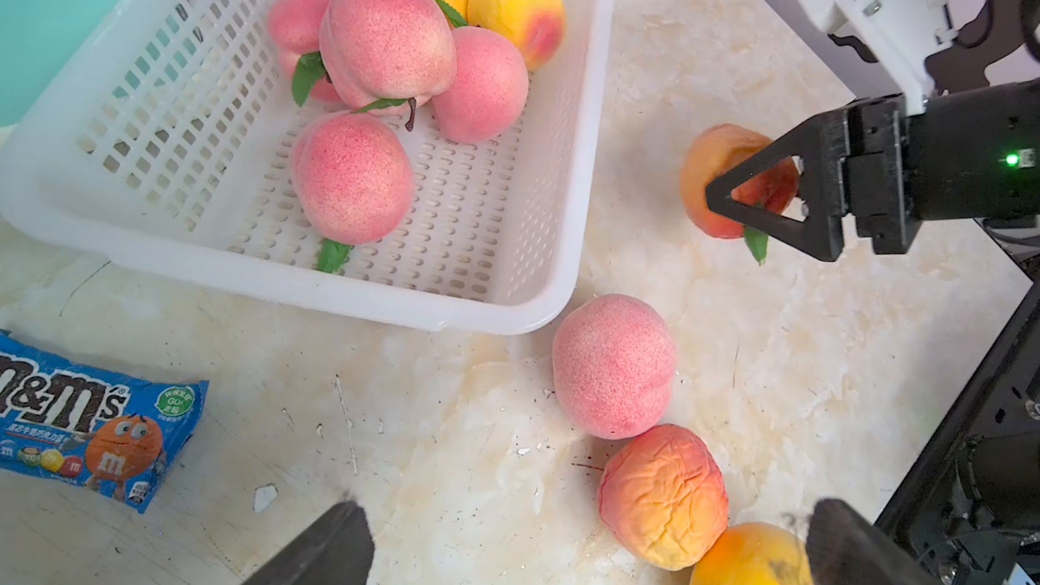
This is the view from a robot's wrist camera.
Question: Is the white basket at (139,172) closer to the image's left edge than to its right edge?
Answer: Yes.

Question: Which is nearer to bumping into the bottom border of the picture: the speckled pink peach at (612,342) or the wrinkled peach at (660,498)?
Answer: The wrinkled peach.

